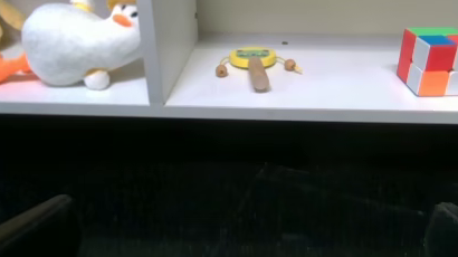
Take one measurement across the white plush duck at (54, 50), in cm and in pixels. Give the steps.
Real size ~ 7.3 cm
Edge pixels: (54, 84), (56, 4)
Size in pixels = sqrt((56 - 54)**2 + (84 - 4)**2) = 80 px
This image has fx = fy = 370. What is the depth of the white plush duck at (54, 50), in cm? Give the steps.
Distance from the camera = focal length * real size / size in pixels = 370 * 7.3 / 80 = 33.8 cm
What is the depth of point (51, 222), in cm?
8.4
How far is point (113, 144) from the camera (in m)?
0.42
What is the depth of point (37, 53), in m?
0.32
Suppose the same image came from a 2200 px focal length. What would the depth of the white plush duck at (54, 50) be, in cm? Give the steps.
Distance from the camera = focal length * real size / size in pixels = 2200 * 7.3 / 80 = 200.8 cm
